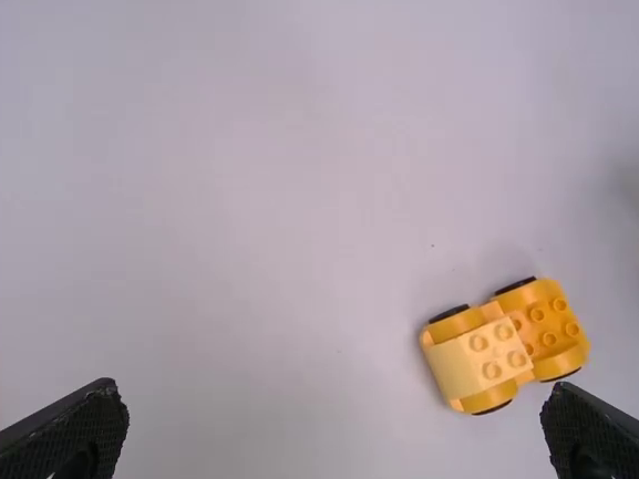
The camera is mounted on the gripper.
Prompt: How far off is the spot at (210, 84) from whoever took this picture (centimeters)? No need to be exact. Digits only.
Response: 32

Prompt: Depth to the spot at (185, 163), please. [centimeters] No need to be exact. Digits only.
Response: 30

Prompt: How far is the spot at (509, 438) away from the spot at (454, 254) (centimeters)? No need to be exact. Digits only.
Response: 12

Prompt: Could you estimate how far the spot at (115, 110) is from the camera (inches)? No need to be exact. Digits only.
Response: 12

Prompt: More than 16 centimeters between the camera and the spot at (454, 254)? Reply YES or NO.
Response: YES.

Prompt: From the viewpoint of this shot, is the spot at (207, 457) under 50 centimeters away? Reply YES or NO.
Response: YES.

